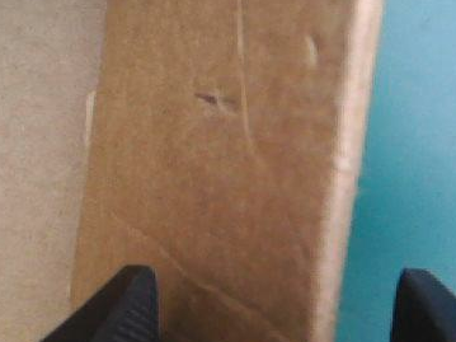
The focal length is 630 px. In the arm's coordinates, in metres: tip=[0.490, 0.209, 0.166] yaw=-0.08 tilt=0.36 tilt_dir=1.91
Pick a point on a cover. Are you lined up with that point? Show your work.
Cover: pixel (225, 151)
Going straight down, the gripper lands at: (274, 312)
Error right in the image ≈ -0.009 m
Error up in the image ≈ 0.031 m
Image right, in the arm's axes = (cos(yaw), sin(yaw)) = (cos(-0.08), sin(-0.08)) = (0.997, -0.080)
Image up, in the arm's axes = (-sin(yaw), cos(yaw)) = (0.080, 0.997)
Move = error right × image right + error up × image up = -0.009 × (0.997, -0.080) + 0.031 × (0.080, 0.997) = (-0.006, 0.032) m
Goal = tip + move = (0.490, 0.209) + (-0.006, 0.032) = (0.484, 0.241) m
Length of the move = √((-0.006)² + 0.032²) = 0.033 m
Lined up (within 0.02 m)? 0.033 ≥ 0.02, so no
